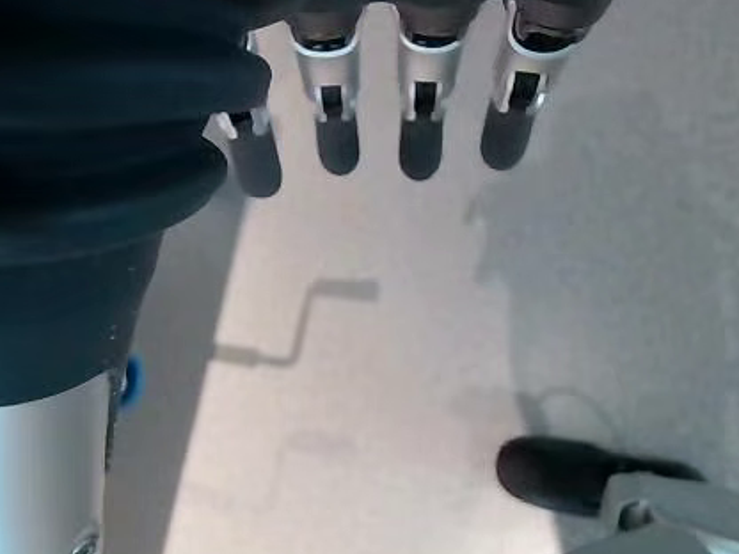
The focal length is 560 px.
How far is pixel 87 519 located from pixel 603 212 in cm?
62.1

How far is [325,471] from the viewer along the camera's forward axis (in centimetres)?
65.3

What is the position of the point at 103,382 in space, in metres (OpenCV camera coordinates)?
(-0.040, 0.016, 0.085)

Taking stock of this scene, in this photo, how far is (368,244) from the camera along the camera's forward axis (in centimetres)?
70.5

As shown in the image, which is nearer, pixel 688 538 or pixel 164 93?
pixel 164 93

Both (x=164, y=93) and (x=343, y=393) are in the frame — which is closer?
(x=164, y=93)

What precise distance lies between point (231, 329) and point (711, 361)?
0.542 meters

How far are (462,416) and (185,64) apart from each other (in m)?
0.603

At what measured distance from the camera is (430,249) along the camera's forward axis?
2.229 feet

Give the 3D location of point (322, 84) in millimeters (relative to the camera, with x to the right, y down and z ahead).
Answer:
(-14, -56, 162)

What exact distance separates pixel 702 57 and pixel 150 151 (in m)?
0.714

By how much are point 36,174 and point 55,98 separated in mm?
11

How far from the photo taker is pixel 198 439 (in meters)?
0.706

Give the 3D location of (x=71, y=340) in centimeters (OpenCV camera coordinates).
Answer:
(-4.0, 0.9, 7.5)

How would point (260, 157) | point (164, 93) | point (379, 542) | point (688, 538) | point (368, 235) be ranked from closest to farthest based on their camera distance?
point (164, 93) < point (260, 157) < point (688, 538) < point (379, 542) < point (368, 235)

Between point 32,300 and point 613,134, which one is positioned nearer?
point 32,300

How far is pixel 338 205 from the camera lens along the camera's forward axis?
730 mm

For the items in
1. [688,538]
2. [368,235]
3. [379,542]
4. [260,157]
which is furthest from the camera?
[368,235]

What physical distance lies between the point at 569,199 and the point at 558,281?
94 millimetres

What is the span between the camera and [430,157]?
208 mm

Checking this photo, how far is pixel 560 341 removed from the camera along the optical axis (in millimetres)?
609

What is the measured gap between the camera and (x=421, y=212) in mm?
694

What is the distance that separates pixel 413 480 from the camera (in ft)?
2.045
